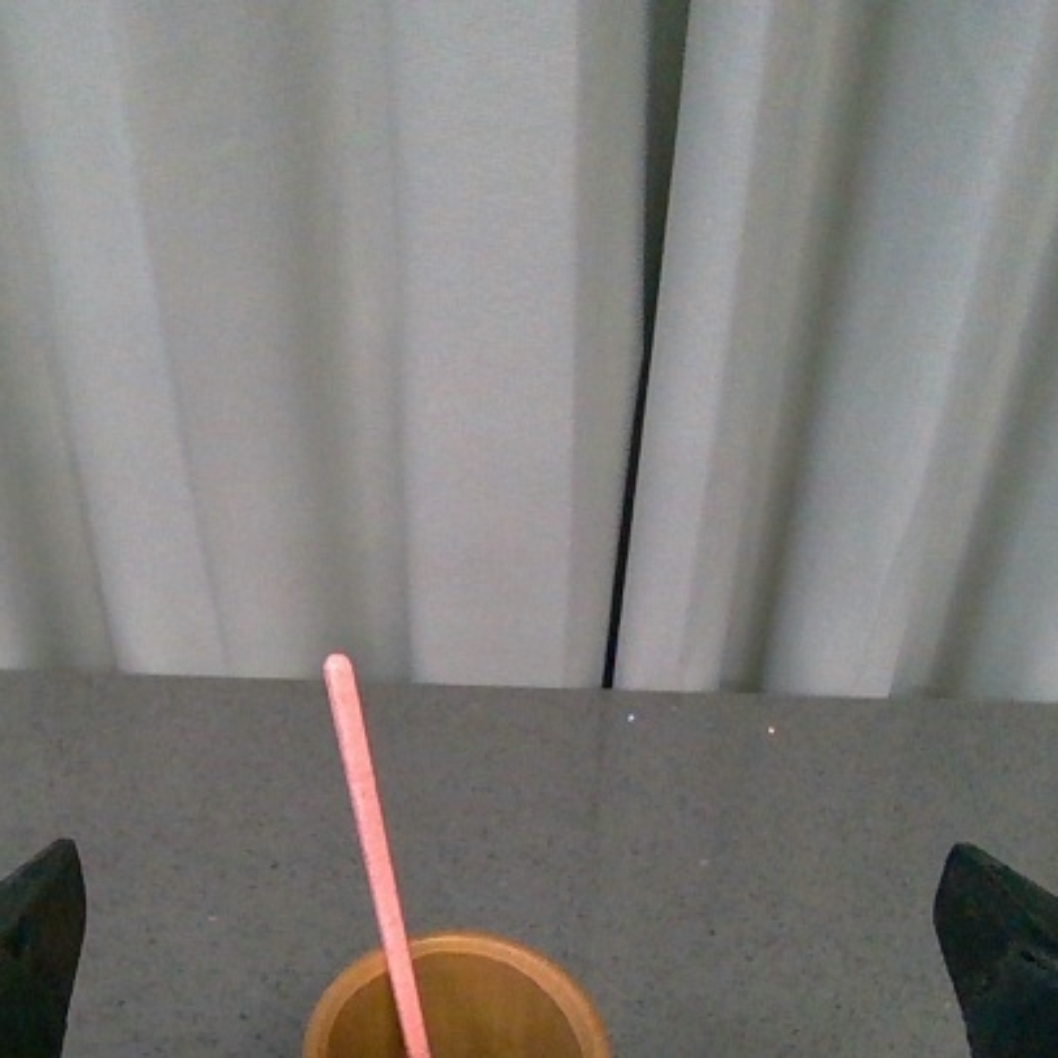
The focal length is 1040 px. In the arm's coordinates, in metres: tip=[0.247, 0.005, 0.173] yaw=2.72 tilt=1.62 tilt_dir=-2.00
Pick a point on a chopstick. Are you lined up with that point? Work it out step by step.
Chopstick: at (384, 913)
Going straight down, the gripper lands: below the picture
Error right in the picture ≈ -0.018 m
Error up in the picture ≈ 0.148 m
Picture right, in the arm's axes = (cos(yaw), sin(yaw)) = (cos(2.72), sin(2.72)) = (-0.912, 0.409)
Picture up, in the arm's axes = (-sin(yaw), cos(yaw)) = (-0.409, -0.912)
Move = error right * picture right + error up * picture up = -0.018 * (-0.912, 0.409) + 0.148 * (-0.409, -0.912) = (-0.044, -0.142) m
New position = tip + move = (0.247, 0.005) + (-0.044, -0.142) = (0.203, -0.137) m
Distance to move = sqrt((-0.044)^2 + (-0.142)^2) = 0.149 m
Lined up (within 0.02 m)? 0.149 >= 0.02, so no
